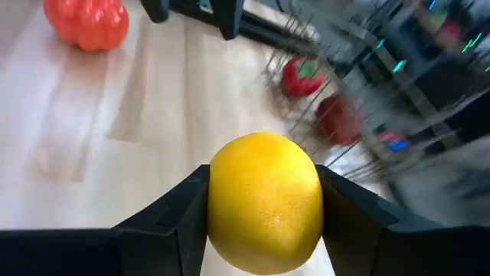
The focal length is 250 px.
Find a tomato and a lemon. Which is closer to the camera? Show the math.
Tomato: at (89, 22), depth ≈ 26.6 cm
Lemon: at (264, 202), depth ≈ 7.9 cm
Compare the depths: 7.9 < 26.6
Closer: lemon
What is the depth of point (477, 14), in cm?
265.7
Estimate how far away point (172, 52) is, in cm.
37.3
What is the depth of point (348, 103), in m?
0.40
